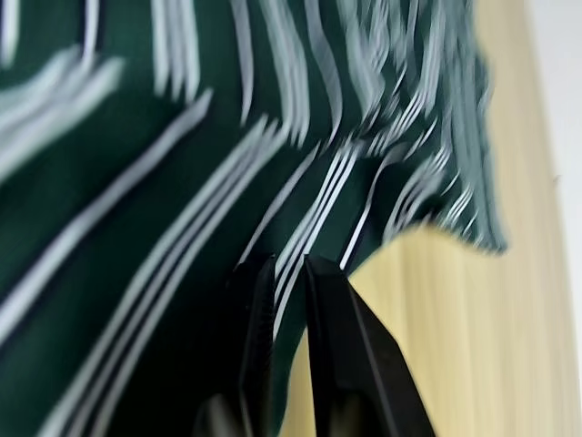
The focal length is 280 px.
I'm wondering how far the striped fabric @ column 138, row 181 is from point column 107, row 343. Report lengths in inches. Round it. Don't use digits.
Two inches
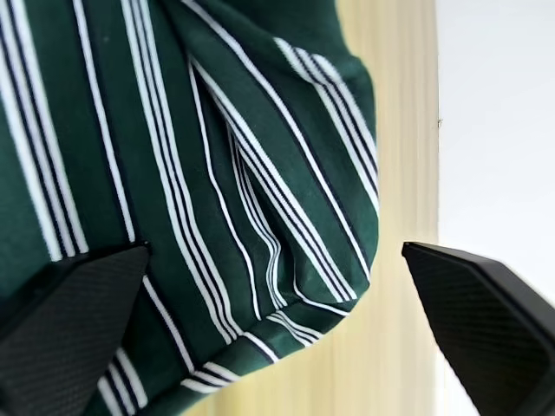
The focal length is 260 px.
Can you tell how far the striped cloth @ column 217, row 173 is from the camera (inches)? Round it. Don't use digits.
Four inches
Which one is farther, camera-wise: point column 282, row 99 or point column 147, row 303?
Point column 282, row 99
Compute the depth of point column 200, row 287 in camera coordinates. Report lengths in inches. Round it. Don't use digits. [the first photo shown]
Four inches
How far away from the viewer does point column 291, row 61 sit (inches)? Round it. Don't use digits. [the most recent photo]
Five inches
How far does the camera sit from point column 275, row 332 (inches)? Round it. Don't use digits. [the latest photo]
Five inches
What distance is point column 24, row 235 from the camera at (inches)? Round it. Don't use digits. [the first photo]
Three inches
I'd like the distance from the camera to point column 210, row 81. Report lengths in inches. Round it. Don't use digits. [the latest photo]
Four inches
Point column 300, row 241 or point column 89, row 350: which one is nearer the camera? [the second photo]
Point column 89, row 350
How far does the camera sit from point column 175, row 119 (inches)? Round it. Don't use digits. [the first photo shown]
Four inches
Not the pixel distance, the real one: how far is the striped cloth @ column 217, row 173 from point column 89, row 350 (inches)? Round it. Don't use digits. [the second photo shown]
Three inches
